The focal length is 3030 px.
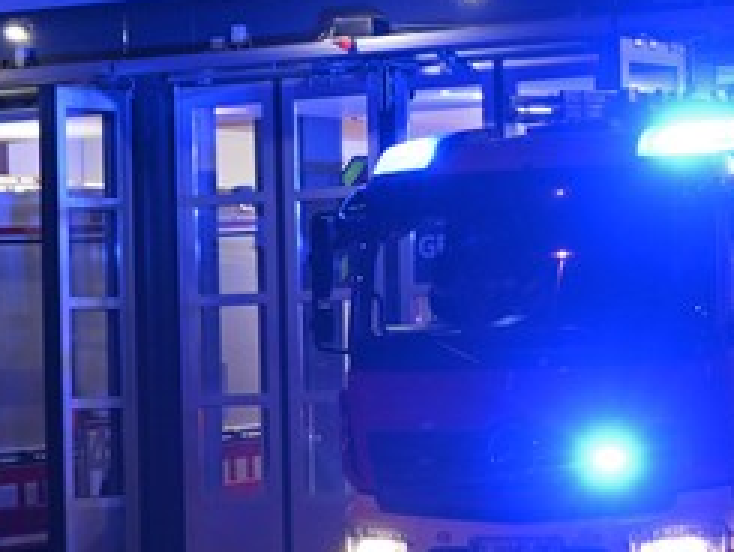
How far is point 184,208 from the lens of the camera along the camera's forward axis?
2215cm

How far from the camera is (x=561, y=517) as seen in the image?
15.3 meters

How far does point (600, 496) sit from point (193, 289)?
7411mm

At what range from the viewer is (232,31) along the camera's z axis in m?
21.3

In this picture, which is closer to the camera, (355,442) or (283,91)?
(355,442)

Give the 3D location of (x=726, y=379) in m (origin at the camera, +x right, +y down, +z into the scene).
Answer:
(1.78, 0.51, 15.11)

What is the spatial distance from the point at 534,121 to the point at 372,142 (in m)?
4.72

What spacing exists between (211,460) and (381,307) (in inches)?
248

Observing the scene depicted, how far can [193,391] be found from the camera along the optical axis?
72.5 ft

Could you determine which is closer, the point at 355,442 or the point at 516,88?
the point at 355,442

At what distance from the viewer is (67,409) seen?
21566 millimetres

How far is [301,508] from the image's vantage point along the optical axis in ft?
70.9

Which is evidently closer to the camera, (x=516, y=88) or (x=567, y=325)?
(x=567, y=325)

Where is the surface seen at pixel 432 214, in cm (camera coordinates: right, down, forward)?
(35, -32, 1601)

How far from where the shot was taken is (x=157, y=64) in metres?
21.6

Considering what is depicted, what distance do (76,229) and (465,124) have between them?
341 centimetres

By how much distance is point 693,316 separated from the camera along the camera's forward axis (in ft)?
49.8

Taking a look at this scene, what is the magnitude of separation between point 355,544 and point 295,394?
5741 mm

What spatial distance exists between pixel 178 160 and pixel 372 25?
2.20m

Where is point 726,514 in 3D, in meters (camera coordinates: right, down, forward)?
(1.77, 1.17, 15.04)

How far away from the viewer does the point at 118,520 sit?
2213 centimetres
